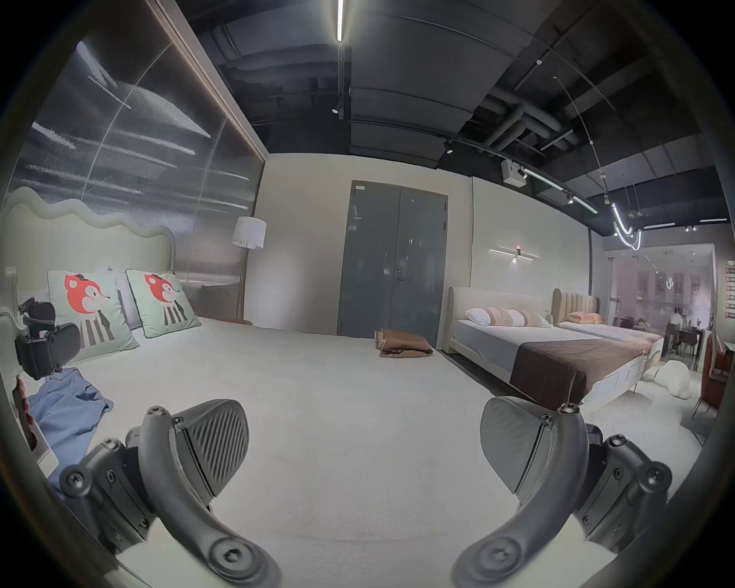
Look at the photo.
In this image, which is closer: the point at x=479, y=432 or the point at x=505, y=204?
The point at x=479, y=432.
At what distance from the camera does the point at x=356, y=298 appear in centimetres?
Around 294 cm.
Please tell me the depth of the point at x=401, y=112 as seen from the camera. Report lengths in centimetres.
Around 183 cm.
